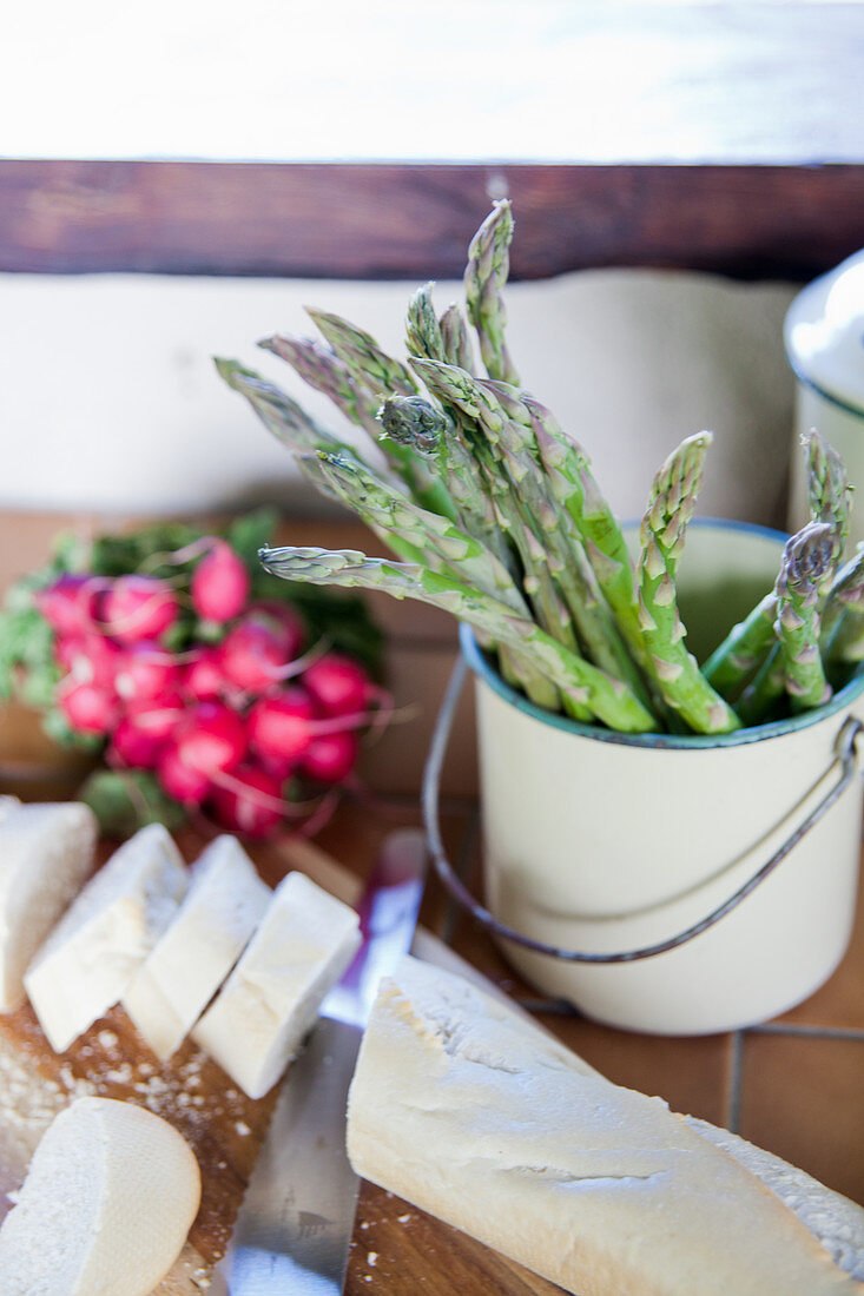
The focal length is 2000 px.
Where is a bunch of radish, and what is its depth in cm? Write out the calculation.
Location: (211, 689)
Endpoints: (40, 592), (351, 769)
Size in the image = √((351 - 40)² + (769 - 592)²) = 358 px
True size ≈ 12.6 cm
Distance from the camera = focal length · true size / size in the image = 2000 · 12.6 / 358 = 70.4 cm
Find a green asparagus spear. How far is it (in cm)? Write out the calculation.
Location: (467, 610)
Endpoints: (261, 553), (650, 715)
Size in the image = √((650 - 261)² + (715 - 553)²) = 421 px
True size ≈ 11.4 cm
Distance from the camera = focal length · true size / size in the image = 2000 · 11.4 / 421 = 54.2 cm
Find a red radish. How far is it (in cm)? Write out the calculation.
Location: (256, 652)
Endpoints: (235, 687), (276, 620)
Size in the image = √((276 - 235)² + (687 - 620)²) = 79 px
True size ≈ 2.7 cm
Distance from the camera = focal length · true size / size in the image = 2000 · 2.7 / 79 = 68.4 cm
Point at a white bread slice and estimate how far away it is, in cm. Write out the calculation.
Location: (105, 934)
Endpoints: (46, 1033), (170, 839)
Size in the image = √((170 - 46)² + (1033 - 839)²) = 230 px
True size ≈ 6.9 cm
Distance from the camera = focal length · true size / size in the image = 2000 · 6.9 / 230 = 60.0 cm
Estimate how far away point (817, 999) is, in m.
0.633
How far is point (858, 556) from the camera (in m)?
0.544
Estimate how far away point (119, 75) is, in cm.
76.6
